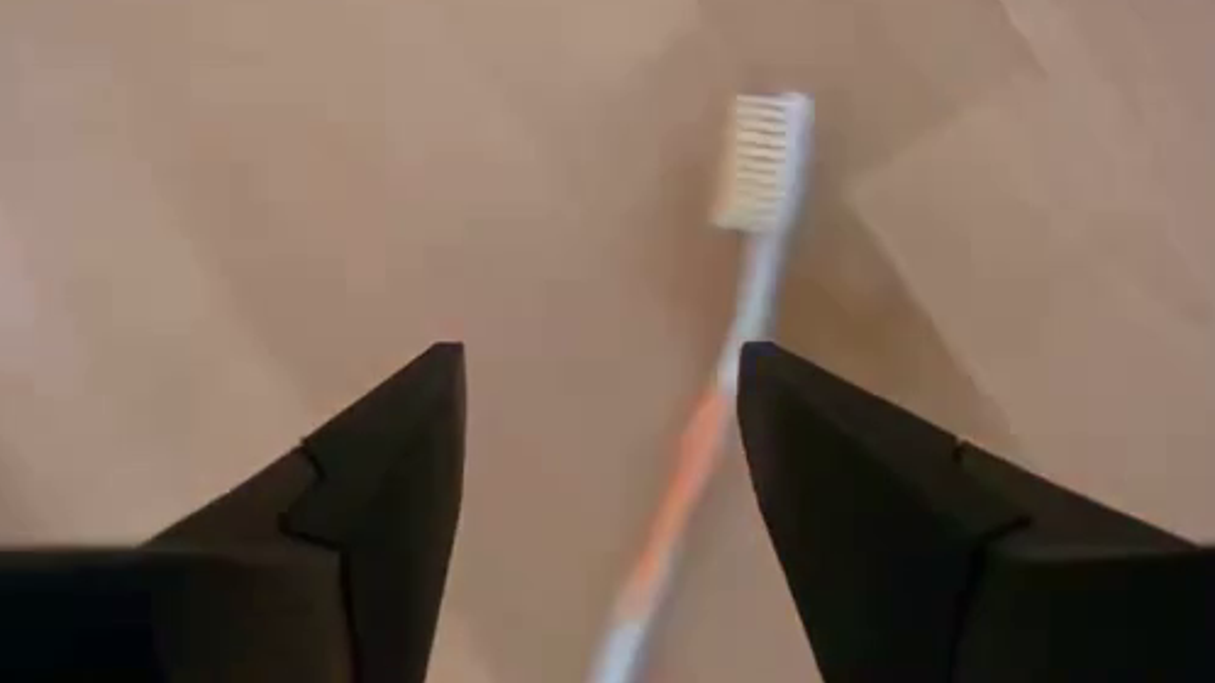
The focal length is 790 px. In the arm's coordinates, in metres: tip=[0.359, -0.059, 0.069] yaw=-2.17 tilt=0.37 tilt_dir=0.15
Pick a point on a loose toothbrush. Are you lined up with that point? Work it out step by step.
Loose toothbrush: pixel (757, 284)
Where the gripper would land: (666, 294)
Gap right in the image ~ 0.020 m
Gap up in the image ~ 0.003 m
Image right, in the arm's axes = (cos(yaw), sin(yaw)) = (cos(-2.17), sin(-2.17)) = (-0.564, -0.826)
Image up, in the arm's axes = (-sin(yaw), cos(yaw)) = (0.826, -0.564)
Move = gap right * image right + gap up * image up = 0.020 * (-0.564, -0.826) + 0.003 * (0.826, -0.564) = (-0.009, -0.018) m
Target = tip + move = (0.359, -0.059) + (-0.009, -0.018) = (0.350, -0.077) m
Length of the move = sqrt((-0.009)**2 + (-0.018)**2) = 0.02012 m
Lined up (within 0.02 m)? 0.02012 >= 0.02, so no
